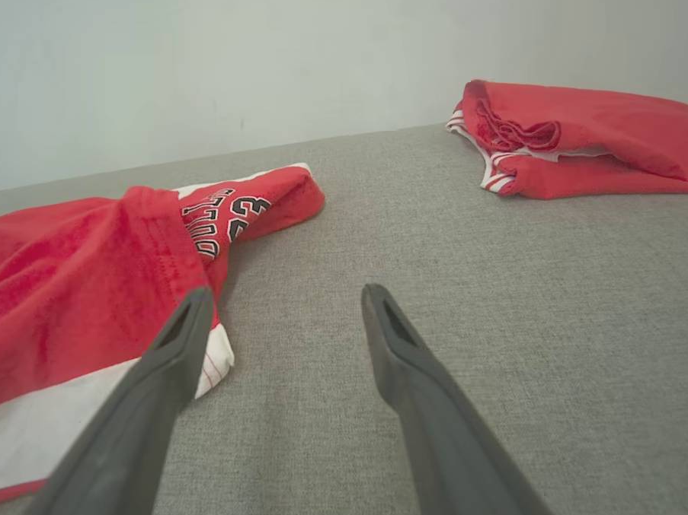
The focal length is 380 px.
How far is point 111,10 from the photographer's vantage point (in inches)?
19.88

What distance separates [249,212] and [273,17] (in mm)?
432

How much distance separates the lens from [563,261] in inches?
8.67

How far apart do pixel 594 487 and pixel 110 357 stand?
208 mm

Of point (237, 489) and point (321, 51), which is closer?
point (237, 489)

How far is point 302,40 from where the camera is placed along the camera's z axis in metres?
0.539

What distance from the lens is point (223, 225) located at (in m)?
0.202

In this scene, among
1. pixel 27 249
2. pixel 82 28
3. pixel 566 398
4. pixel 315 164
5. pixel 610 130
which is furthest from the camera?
pixel 82 28

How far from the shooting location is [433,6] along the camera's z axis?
0.525 meters

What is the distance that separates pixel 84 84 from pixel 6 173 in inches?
9.97

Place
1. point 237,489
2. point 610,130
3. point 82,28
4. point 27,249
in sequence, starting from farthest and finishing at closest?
point 82,28 > point 610,130 > point 27,249 > point 237,489

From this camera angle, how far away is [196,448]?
0.484ft

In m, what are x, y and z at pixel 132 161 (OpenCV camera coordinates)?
(-0.365, -0.168, 0.621)

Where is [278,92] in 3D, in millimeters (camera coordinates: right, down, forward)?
(-99, -250, 575)

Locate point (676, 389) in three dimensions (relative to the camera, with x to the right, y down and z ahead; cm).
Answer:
(13.6, 5.4, 15.9)

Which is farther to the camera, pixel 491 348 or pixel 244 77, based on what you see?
pixel 244 77

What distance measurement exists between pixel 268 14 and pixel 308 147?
24.8cm

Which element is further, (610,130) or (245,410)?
(610,130)

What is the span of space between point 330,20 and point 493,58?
0.233 meters

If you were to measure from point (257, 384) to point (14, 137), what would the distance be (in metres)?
0.729

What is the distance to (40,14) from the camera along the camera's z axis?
0.501 m

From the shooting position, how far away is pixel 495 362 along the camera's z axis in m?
0.173

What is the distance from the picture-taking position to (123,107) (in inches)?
22.65
